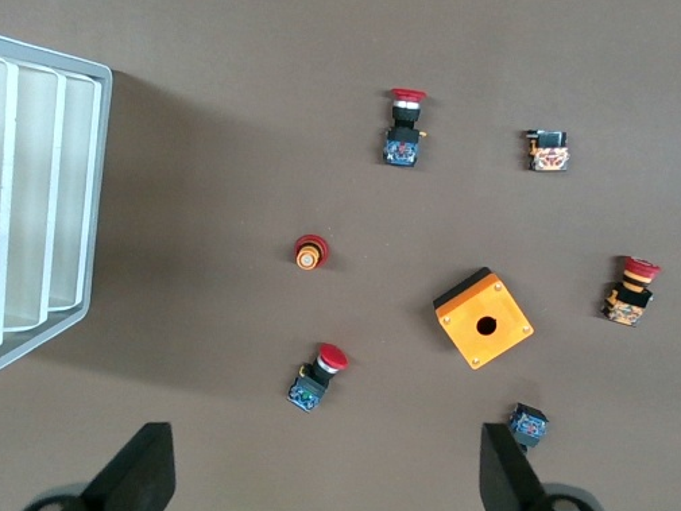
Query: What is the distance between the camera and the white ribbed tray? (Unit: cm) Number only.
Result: 49.9
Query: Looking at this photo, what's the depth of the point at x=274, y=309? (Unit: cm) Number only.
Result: 62.4
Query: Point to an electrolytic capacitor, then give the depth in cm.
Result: electrolytic capacitor not found
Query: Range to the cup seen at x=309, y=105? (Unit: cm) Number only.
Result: cup not visible
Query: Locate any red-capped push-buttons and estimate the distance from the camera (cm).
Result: x=318, y=378, 61.7 cm
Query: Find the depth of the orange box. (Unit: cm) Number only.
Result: 55.4
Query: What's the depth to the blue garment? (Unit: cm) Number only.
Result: not in frame
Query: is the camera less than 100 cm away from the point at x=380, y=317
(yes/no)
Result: yes
